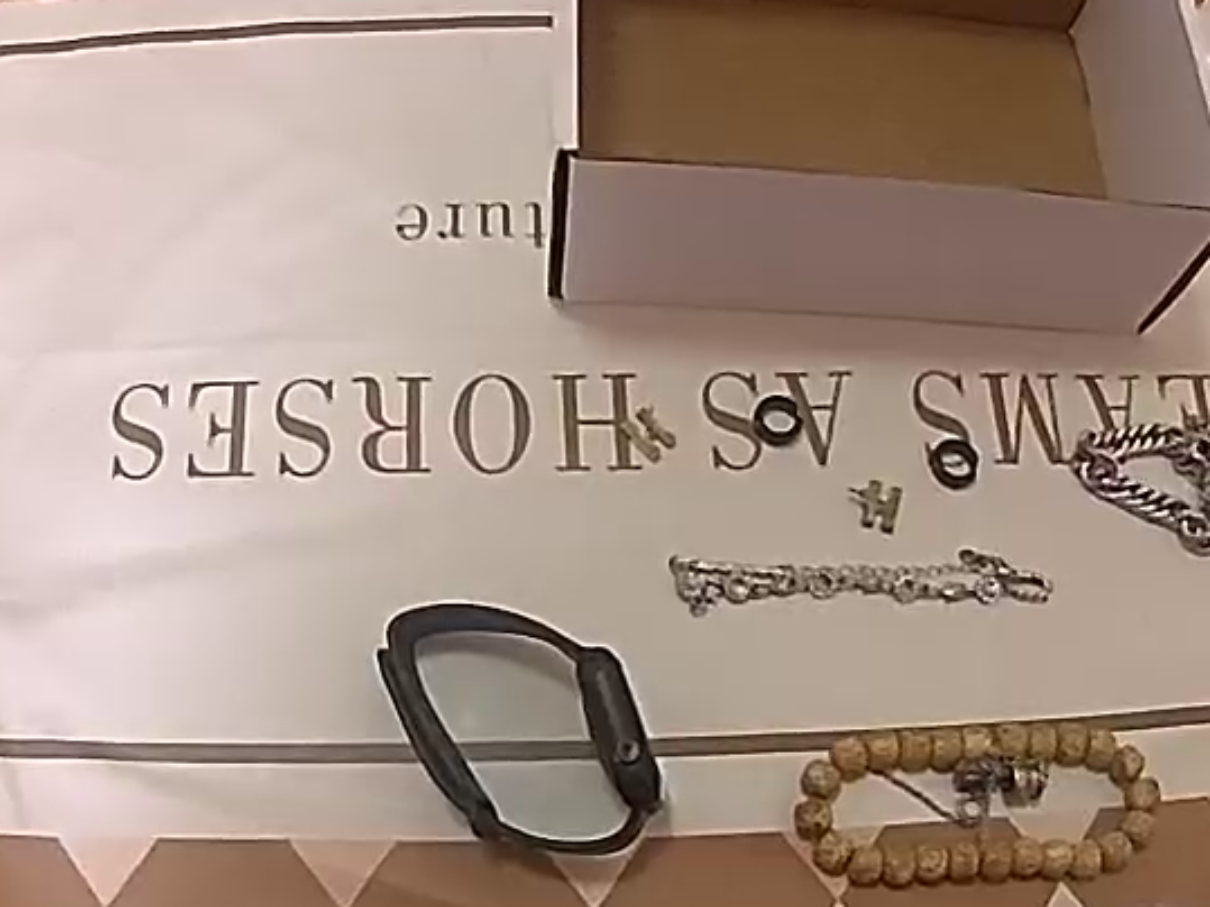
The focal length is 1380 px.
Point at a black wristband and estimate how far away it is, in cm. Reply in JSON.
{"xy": [517, 728], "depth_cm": 34.2}
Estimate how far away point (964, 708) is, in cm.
34.5
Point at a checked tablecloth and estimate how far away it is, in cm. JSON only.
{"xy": [288, 391], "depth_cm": 37.3}
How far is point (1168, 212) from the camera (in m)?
0.32
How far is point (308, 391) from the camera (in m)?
0.37
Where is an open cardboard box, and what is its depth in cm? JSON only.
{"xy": [872, 111], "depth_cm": 40.6}
